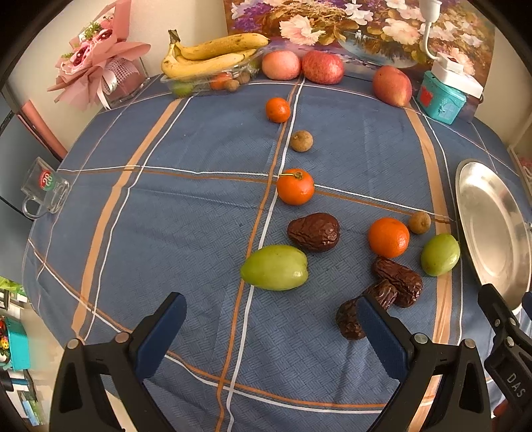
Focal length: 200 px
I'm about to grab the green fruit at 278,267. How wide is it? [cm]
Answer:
About 3.5 cm, judging by the image.
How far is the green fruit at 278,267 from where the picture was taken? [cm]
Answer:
Roughly 15.0 cm from the viewpoint.
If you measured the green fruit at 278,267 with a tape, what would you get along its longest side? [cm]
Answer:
Probably 5.1 cm.
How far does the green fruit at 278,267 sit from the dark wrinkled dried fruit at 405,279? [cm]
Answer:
Best guess: 10.8 cm.
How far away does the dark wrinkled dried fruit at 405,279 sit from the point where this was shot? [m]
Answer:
It's about 0.140 m away.
